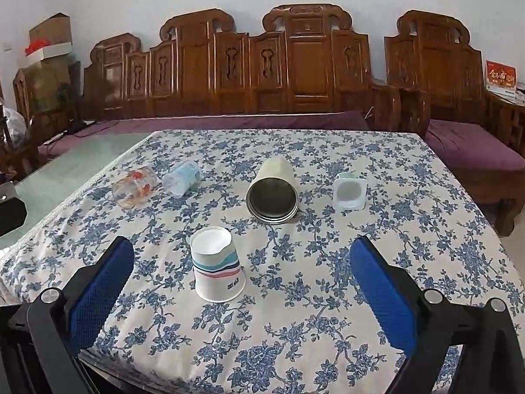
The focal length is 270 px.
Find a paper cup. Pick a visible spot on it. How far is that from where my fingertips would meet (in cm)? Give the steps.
Where the fingertips would meet: pixel (244, 238), depth ≈ 12.9 cm
Paper cup: pixel (220, 277), depth ≈ 31.1 cm
Ahead = object depth - fingertip depth = 31.1 - 12.9 = 18.2 cm
Right of the fingertips ≈ -2.8 cm
Down from the fingertips ≈ 10.3 cm
Straight-line distance = √(ahead² + right² + down²) = √(18.2² + (-2.8)² + 10.3²) = 21.1 cm
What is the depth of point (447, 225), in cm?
38.3
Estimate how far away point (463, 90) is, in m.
1.149
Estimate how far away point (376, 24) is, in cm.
127.8
